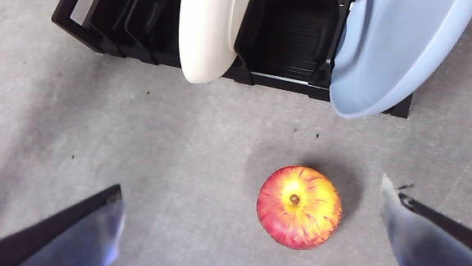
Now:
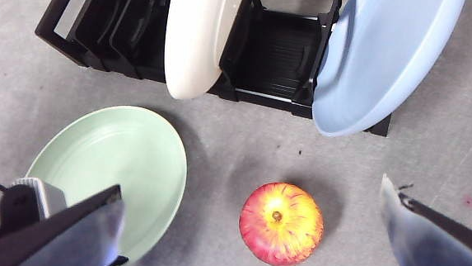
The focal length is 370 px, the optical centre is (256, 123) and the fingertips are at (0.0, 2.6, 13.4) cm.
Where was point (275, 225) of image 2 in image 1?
[293, 208]
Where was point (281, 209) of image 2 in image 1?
[298, 192]
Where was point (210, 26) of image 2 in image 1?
[224, 7]
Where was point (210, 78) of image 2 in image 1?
[225, 62]
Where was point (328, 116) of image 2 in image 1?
[346, 98]
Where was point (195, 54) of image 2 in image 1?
[210, 37]
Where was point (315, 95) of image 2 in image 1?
[332, 76]
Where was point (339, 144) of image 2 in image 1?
[358, 126]
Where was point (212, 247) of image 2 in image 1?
[231, 231]
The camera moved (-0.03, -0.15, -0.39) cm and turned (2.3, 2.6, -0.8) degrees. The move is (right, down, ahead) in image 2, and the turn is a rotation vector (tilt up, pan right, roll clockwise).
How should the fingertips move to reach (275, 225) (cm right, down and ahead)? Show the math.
Match in image 1: (293, 208)
Lens distortion: small
With the camera's turn undone = (293, 208) rotated by (-2.3, -2.6, 0.8) degrees = (275, 224)
Shift in y = 224 − 225 = -1 px, too small to triangulate
Estimated depth ≈ 31.1 cm
Right of the camera = (x − centre x) × depth ÷ focal length = (275 − 256) × 31.1 ÷ 370 = 1.6 cm
Down from the camera = (y − centre y) × depth ÷ focal length = (225 − 123) × 31.1 ÷ 370 = 8.6 cm
From the fingertips = (right, down, depth) − fingertips = (1.6, 8.6, 31.1) − (0.0, 2.6, 13.4) = (1.6, 6.0, 17.7) cm
Between the fingers? no
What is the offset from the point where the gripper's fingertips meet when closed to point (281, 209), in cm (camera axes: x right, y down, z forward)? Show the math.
Match in image 1: (298, 192)
Lens distortion: small
With the camera's turn undone = (298, 192) rotated by (-2.3, -2.6, 0.8) degrees = (280, 208)
Shift in x = 280 − 281 = -1 px, too small to triangulate
Estimated depth ≈ 31.6 cm
Right of the camera = (x − centre x) × depth ÷ focal length = (281 − 256) × 31.6 ÷ 370 = 2.1 cm
Down from the camera = (y − centre y) × depth ÷ focal length = (209 − 123) × 31.6 ÷ 370 = 7.3 cm
From the fingertips = (right, down, depth) − fingertips = (2.1, 7.3, 31.6) − (0.0, 2.6, 13.4) = (2.1, 4.7, 18.2) cm
Between the fingers? no
